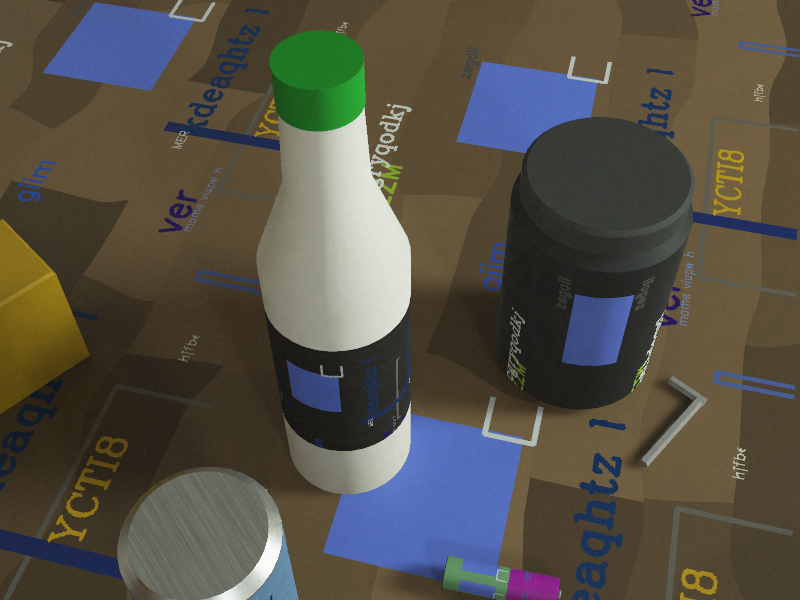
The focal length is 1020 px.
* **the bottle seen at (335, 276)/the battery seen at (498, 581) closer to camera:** bottle
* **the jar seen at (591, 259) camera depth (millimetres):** 424
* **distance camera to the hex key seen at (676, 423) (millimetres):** 501
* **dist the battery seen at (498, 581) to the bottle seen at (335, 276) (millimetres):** 163
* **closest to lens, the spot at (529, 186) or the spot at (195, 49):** spot at (529, 186)
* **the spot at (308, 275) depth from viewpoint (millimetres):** 368
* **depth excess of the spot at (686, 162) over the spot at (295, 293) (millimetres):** 62
